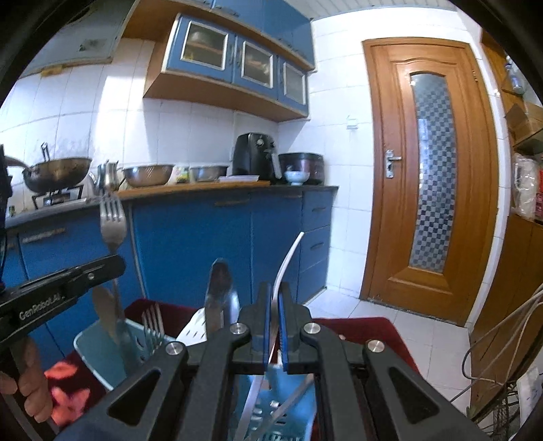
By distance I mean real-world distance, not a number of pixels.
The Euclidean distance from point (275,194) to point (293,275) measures 50.2 cm.
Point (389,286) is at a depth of 124.3 cm.
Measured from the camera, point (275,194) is 94.5 cm away.
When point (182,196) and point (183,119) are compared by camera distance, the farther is point (183,119).
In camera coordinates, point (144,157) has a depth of 88.4 cm.
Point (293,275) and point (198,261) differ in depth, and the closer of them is point (198,261).
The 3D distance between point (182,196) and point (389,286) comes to 135.0 cm.
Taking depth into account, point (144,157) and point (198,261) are 67.0 cm apart.
